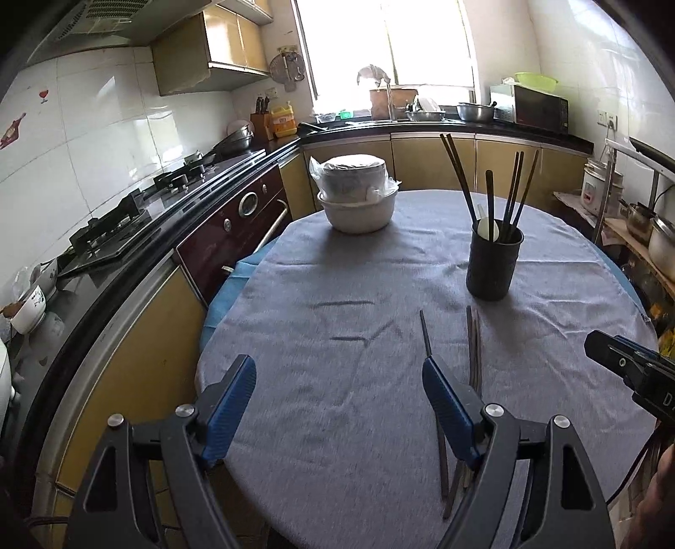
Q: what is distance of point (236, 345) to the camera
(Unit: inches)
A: Approx. 14.2 inches
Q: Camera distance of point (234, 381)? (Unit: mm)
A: Approx. 93 millimetres
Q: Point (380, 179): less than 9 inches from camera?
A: No
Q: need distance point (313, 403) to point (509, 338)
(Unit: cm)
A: Approx. 26.7 centimetres
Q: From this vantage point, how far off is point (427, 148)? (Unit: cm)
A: Approx. 103.5 centimetres
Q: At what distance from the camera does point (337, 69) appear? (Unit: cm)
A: Approx. 126.7 centimetres
